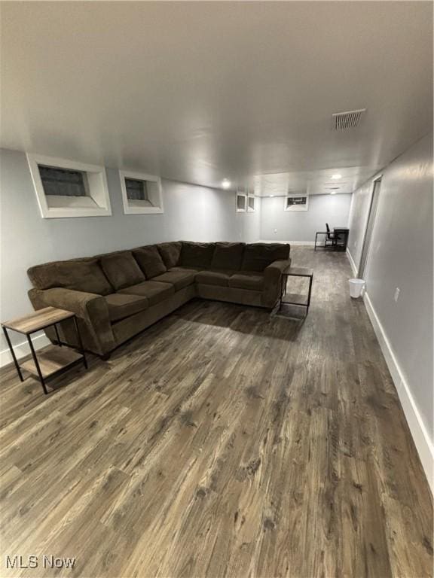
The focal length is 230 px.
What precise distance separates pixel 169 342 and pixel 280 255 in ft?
7.31

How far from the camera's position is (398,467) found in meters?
1.37

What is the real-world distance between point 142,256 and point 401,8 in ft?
11.4

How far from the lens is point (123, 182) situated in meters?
3.59

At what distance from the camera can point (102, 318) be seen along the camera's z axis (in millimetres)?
2312

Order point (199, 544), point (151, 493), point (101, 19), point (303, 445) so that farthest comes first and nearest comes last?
point (303, 445) > point (151, 493) > point (199, 544) > point (101, 19)

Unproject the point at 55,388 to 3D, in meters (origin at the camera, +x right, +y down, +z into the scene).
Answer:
(-1.44, 0.89, 2.08)

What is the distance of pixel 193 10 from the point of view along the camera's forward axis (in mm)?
803

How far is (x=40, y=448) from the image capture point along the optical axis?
1.55 metres

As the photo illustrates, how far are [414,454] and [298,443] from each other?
0.69m

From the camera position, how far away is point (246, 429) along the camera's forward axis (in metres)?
1.64

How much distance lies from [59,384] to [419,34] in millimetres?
3158

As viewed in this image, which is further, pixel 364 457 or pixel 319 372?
pixel 319 372

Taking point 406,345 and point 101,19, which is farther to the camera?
point 406,345

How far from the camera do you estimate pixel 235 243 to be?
164 inches

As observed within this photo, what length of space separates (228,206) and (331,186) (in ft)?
9.42

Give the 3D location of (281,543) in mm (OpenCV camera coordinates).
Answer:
(294, 1163, 1065)

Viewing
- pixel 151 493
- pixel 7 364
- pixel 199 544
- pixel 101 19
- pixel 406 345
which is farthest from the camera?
pixel 7 364

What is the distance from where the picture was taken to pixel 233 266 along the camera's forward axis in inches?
160

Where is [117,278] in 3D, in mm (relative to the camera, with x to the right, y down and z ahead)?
(-1350, -138, 3160)

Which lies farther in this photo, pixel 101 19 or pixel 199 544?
pixel 199 544

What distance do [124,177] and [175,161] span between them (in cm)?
107

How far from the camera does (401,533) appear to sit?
1.08 metres
